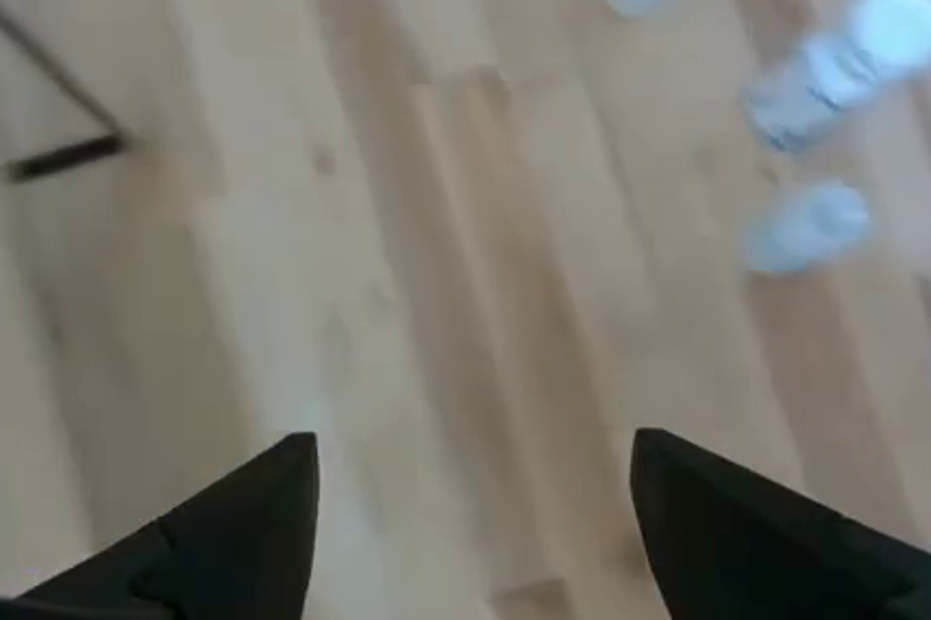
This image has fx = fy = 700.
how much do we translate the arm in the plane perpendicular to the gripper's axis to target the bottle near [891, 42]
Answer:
That's 7.5 inches to the right and 2.9 inches up.
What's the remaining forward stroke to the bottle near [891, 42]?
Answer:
The bottle near [891, 42] is 8.6 inches ahead.
